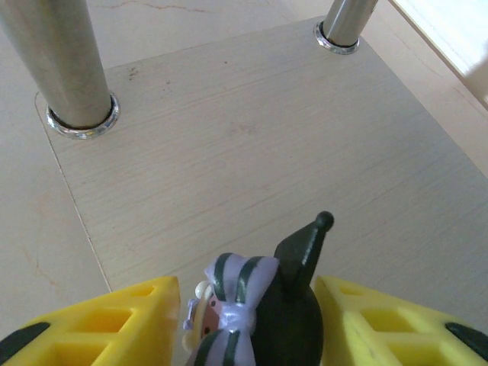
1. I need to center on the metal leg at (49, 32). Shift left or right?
Left
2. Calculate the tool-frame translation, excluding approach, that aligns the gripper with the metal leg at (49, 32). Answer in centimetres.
Left: 5.9 centimetres and up: 7.3 centimetres
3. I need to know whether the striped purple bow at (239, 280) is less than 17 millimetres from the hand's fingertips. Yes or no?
No
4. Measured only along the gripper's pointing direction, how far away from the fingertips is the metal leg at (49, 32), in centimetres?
3.0 centimetres
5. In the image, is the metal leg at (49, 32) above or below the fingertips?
Above
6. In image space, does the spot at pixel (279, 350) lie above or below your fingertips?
Below
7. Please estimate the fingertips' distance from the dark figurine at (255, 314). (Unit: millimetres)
30 millimetres
